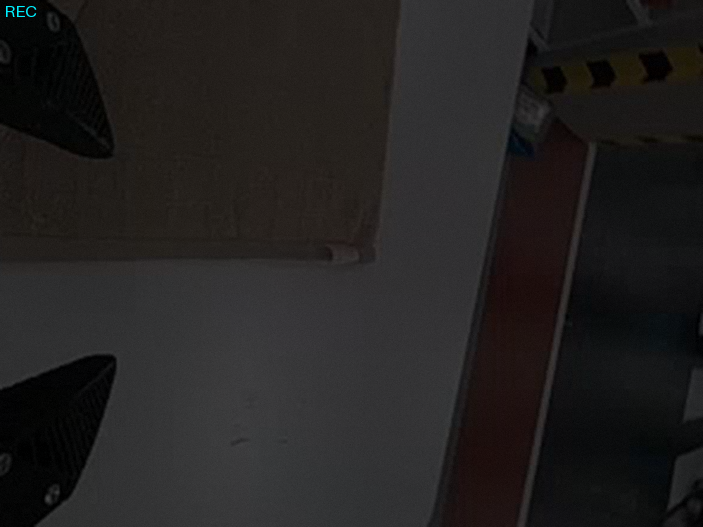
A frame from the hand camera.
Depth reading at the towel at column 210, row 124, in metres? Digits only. 0.354
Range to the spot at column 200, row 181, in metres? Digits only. 0.354
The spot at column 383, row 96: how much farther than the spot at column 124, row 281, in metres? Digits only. 0.152
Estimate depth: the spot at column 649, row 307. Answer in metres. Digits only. 4.318
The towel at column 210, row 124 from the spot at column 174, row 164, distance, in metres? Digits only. 0.040
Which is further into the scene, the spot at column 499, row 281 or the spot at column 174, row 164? spot at column 499, row 281
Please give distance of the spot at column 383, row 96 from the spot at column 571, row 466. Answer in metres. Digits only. 3.555
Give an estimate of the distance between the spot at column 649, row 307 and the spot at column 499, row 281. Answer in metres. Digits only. 2.551
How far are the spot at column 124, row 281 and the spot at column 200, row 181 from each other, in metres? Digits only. 0.087
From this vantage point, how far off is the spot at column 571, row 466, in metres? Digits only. 3.424
